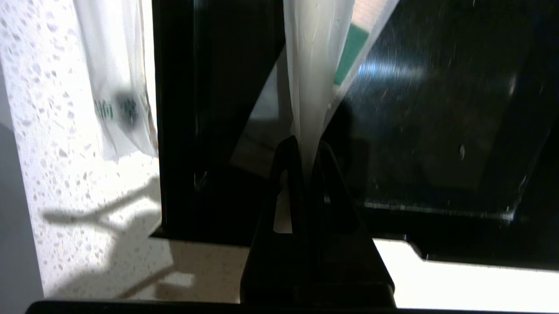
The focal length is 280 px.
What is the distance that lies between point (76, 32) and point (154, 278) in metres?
0.16

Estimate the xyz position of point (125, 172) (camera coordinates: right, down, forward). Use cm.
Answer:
(-9.5, 0.8, 17.4)

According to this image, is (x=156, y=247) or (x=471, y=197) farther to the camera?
(x=156, y=247)

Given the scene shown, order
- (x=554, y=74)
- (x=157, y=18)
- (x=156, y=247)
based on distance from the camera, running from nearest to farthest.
1. (x=157, y=18)
2. (x=554, y=74)
3. (x=156, y=247)

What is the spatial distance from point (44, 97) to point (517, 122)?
0.868 feet

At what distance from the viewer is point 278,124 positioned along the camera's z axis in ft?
0.51

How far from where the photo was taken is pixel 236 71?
14.9cm

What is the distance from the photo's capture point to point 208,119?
156 mm

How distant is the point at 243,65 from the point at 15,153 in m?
0.15

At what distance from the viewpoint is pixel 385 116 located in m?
0.16

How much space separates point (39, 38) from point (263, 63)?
12.3 cm

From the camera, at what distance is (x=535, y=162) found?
15.5 centimetres

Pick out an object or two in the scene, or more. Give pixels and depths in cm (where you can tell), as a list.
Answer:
- green label (349, 52)
- speckled counter (65, 152): 17.0 cm
- drawer (436, 131): 15.9 cm
- long white sachet (314, 65)

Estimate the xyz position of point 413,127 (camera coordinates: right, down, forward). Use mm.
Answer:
(75, -18, 158)

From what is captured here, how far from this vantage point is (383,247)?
0.620ft

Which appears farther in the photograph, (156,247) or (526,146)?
(156,247)

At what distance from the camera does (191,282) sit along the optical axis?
0.20m

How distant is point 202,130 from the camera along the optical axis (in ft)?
0.52
